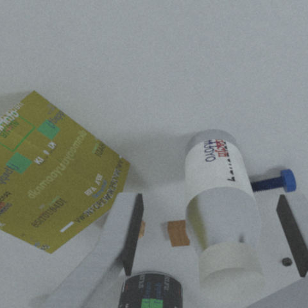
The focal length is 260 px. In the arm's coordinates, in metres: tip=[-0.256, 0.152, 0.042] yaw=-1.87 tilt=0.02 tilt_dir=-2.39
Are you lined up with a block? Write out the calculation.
Block: at (177, 234)
Spot straight below the gripper: (201, 119)
Error right in the picture ≈ -0.019 m
Error up in the picture ≈ -0.118 m
Picture right, in the arm's axes = (cos(yaw), sin(yaw)) = (cos(-1.87), sin(-1.87)) = (-0.295, -0.956)
Picture up, in the arm's axes = (-sin(yaw), cos(yaw)) = (0.956, -0.295)
Move = error right * picture right + error up * picture up = -0.019 * (-0.295, -0.956) + (-0.118) * (0.956, -0.295) = (-0.107, 0.053) m
Target = tip + move = (-0.256, 0.152) + (-0.107, 0.053) = (-0.363, 0.205) m
Distance to move = sqrt((-0.107)^2 + 0.053^2) = 0.119 m
Lined up (within 0.02 m)? 0.119 >= 0.02, so no
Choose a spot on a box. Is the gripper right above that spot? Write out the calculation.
Box: at (47, 174)
Spot straight below the gripper: (201, 119)
Error right in the picture ≈ -0.098 m
Error up in the picture ≈ -0.016 m
Picture right, in the arm's axes = (cos(yaw), sin(yaw)) = (cos(-1.87), sin(-1.87)) = (-0.295, -0.956)
Picture up, in the arm's axes = (-sin(yaw), cos(yaw)) = (0.956, -0.295)
Move = error right * picture right + error up * picture up = -0.098 * (-0.295, -0.956) + (-0.016) * (0.956, -0.295) = (0.014, 0.098) m
Target = tip + move = (-0.256, 0.152) + (0.014, 0.098) = (-0.242, 0.250) m
Distance to move = sqrt(0.014^2 + 0.098^2) = 0.099 m
Lined up (within 0.02 m)? 0.099 >= 0.02, so no
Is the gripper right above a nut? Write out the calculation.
Nut: at (287, 262)
Spot straight below the gripper: (201, 119)
Error right in the picture ≈ 0.101 m
Error up in the picture ≈ -0.175 m
Picture right, in the arm's axes = (cos(yaw), sin(yaw)) = (cos(-1.87), sin(-1.87)) = (-0.295, -0.956)
Picture up, in the arm's axes = (-sin(yaw), cos(yaw)) = (0.956, -0.295)
Move = error right * picture right + error up * picture up = 0.101 * (-0.295, -0.956) + (-0.175) * (0.956, -0.295) = (-0.197, -0.045) m
Target = tip + move = (-0.256, 0.152) + (-0.197, -0.045) = (-0.453, 0.107) m
Distance to move = sqrt((-0.197)^2 + (-0.045)^2) = 0.202 m
Lined up (within 0.02 m)? 0.202 >= 0.02, so no
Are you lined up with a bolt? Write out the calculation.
Bolt: at (277, 182)
Spot straight below the gripper: (201, 119)
Error right in the picture ≈ 0.064 m
Error up in the picture ≈ -0.051 m
Picture right, in the arm's axes = (cos(yaw), sin(yaw)) = (cos(-1.87), sin(-1.87)) = (-0.295, -0.956)
Picture up, in the arm's axes = (-sin(yaw), cos(yaw)) = (0.956, -0.295)
Move = error right * picture right + error up * picture up = 0.064 * (-0.295, -0.956) + (-0.051) * (0.956, -0.295) = (-0.068, -0.046) m
Target = tip + move = (-0.256, 0.152) + (-0.068, -0.046) = (-0.324, 0.106) m
Distance to move = sqrt((-0.068)^2 + (-0.046)^2) = 0.082 m
Lined up (within 0.02 m)? 0.082 >= 0.02, so no
